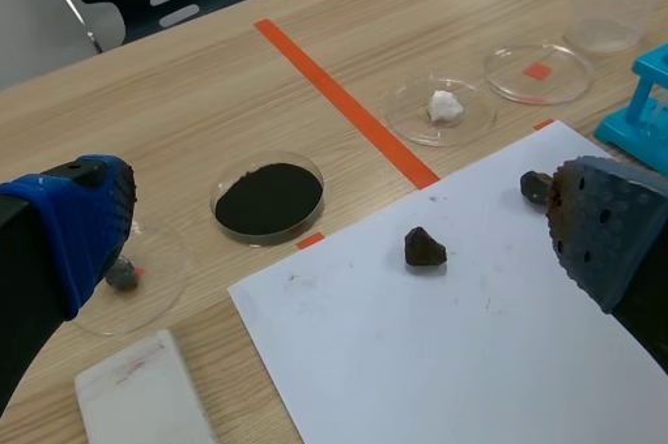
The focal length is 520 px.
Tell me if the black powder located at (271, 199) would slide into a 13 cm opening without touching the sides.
Yes.
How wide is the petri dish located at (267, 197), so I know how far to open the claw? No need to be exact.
9 cm.
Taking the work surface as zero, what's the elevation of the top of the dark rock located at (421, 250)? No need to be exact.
2 cm.
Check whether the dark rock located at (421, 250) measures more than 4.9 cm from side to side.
No.
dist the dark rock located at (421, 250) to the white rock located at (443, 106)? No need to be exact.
15 cm.
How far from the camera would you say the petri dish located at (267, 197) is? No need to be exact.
39 cm.
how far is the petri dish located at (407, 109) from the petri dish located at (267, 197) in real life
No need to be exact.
15 cm.
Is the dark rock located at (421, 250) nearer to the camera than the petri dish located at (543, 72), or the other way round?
The dark rock.
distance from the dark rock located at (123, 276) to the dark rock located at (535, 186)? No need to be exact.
29 cm.
